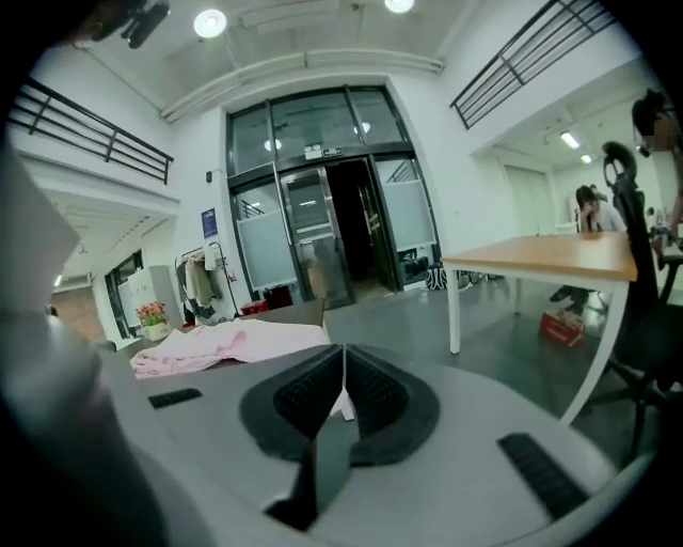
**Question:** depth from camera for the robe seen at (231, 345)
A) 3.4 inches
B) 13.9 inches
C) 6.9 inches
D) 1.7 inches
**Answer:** B)

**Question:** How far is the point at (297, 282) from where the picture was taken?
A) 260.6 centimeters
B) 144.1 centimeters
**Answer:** A)

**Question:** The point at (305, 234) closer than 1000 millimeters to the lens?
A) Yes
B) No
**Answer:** B)

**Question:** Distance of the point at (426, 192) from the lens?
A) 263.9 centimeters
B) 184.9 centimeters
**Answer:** A)

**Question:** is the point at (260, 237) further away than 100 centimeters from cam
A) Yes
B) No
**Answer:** A)

